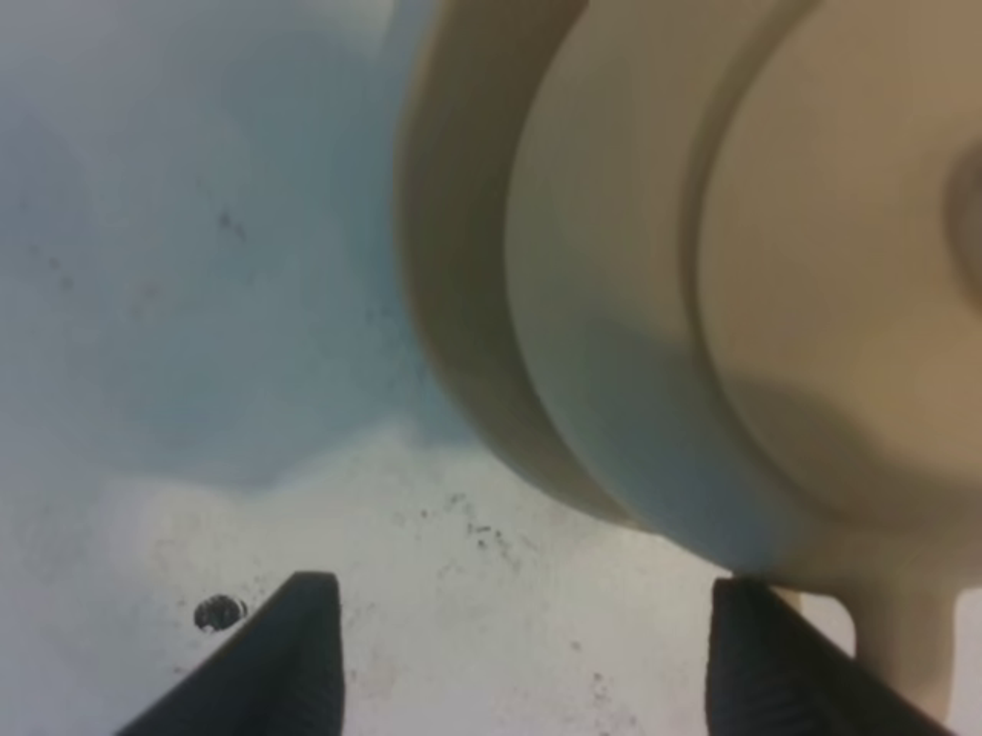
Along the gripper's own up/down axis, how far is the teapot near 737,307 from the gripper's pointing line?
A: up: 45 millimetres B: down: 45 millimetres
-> A: up: 45 millimetres
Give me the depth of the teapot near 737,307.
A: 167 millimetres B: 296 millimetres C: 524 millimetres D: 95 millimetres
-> D: 95 millimetres
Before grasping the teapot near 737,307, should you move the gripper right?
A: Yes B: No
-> A: Yes
